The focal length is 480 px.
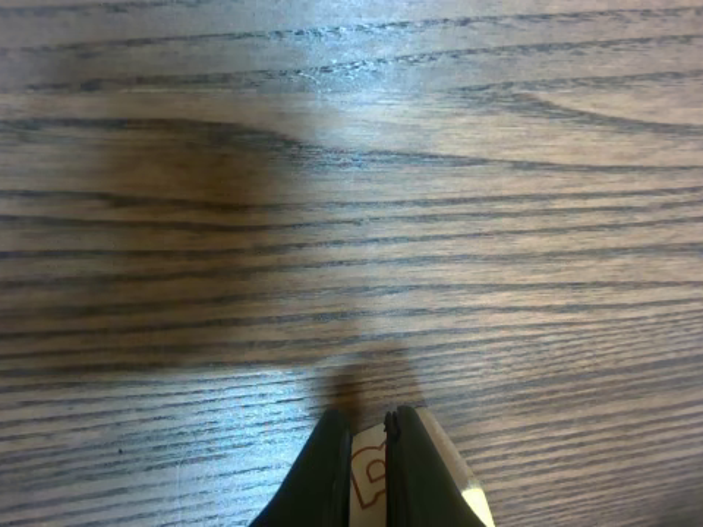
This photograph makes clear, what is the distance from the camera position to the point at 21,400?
0.325ft

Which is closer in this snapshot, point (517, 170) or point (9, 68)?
point (9, 68)

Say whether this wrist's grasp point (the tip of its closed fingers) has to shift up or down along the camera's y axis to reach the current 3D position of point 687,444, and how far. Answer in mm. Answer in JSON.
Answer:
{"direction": "down", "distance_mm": 23}

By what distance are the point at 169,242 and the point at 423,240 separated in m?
0.055

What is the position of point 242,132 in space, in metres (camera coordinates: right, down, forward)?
(-0.021, -0.026, 0.094)

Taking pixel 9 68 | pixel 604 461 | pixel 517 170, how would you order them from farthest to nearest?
pixel 604 461 > pixel 517 170 > pixel 9 68

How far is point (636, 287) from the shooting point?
12.5 centimetres

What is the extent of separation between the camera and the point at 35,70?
85 millimetres

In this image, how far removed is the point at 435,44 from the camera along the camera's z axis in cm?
9.8

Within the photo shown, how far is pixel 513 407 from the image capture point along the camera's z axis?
4.99 inches

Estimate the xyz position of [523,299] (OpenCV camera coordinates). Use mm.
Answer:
(43, 9, 118)

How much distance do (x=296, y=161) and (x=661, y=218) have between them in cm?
9.5

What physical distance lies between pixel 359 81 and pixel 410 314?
0.053 metres

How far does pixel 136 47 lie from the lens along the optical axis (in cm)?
8.7

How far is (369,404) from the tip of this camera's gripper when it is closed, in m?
0.022

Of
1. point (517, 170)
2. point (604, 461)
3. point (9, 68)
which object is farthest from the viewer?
point (604, 461)

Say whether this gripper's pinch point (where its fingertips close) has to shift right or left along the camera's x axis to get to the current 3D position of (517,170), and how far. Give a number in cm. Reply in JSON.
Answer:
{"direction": "right", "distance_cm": 3.7}

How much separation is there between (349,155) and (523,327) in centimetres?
6.3

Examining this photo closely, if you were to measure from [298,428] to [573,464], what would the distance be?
0.084 meters

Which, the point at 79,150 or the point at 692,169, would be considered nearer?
the point at 79,150

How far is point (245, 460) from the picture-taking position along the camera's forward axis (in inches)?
4.48

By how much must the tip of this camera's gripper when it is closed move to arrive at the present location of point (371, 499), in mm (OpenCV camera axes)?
(3, 14, 1)

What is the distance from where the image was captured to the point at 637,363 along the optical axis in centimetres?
13.2

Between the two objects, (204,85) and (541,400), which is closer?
(204,85)

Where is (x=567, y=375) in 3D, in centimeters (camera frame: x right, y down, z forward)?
(5.9, 3.1, 12.8)

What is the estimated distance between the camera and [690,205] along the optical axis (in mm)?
122

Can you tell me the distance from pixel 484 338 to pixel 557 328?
0.021 metres
